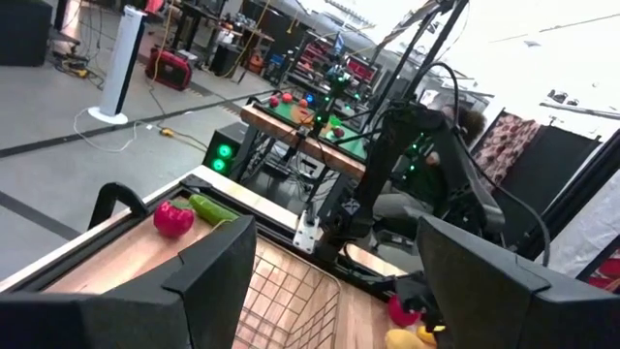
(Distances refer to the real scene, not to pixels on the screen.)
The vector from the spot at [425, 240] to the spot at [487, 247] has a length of 0.02 m.
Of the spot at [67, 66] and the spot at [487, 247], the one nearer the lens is the spot at [487, 247].
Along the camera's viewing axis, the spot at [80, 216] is 1.65 m out.
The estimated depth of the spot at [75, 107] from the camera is 2.58 m.
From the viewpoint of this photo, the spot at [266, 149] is 2.89 m away.
